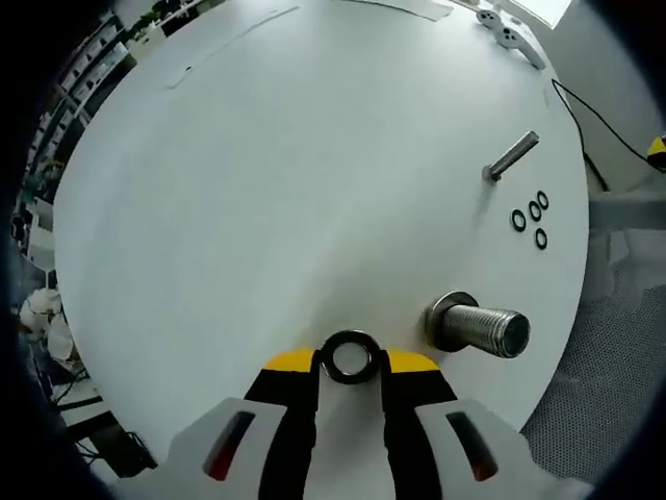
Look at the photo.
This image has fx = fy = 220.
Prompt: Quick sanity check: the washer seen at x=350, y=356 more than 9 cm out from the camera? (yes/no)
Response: yes

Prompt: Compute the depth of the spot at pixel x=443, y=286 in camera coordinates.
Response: 13.1 cm

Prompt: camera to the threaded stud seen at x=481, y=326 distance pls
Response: 7.9 cm

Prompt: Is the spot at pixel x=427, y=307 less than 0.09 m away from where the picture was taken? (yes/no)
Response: no

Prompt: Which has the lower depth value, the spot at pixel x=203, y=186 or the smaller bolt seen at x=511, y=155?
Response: the smaller bolt seen at x=511, y=155

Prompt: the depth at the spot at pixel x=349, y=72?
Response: 16.3 cm

